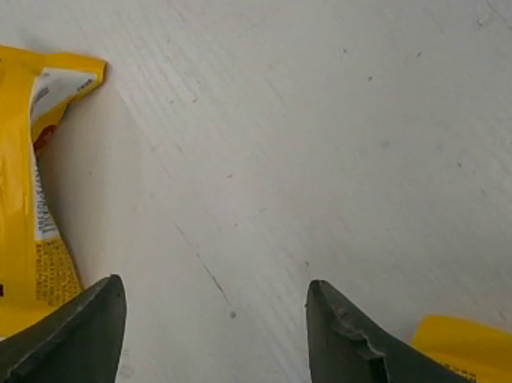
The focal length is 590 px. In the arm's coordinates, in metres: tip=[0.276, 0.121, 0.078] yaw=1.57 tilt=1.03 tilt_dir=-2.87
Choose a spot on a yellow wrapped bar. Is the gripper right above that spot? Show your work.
Yellow wrapped bar: at (8, 198)
Going straight down, the gripper lands at: (297, 290)
Gap right in the picture ≈ -0.100 m
Gap up in the picture ≈ 0.034 m
Picture right, in the arm's axes = (cos(yaw), sin(yaw)) = (cos(1.57), sin(1.57)) = (0.001, 1.000)
Picture up, in the arm's axes = (-sin(yaw), cos(yaw)) = (-1.000, 0.001)
Move = gap right * picture right + gap up * picture up = -0.100 * (0.001, 1.000) + 0.034 * (-1.000, 0.001) = (-0.034, -0.100) m
Goal = tip + move = (0.276, 0.121) + (-0.034, -0.100) = (0.242, 0.021) m
Distance to move = sqrt((-0.034)^2 + (-0.100)^2) = 0.106 m
Lined up (within 0.02 m)? 0.106 >= 0.02, so no
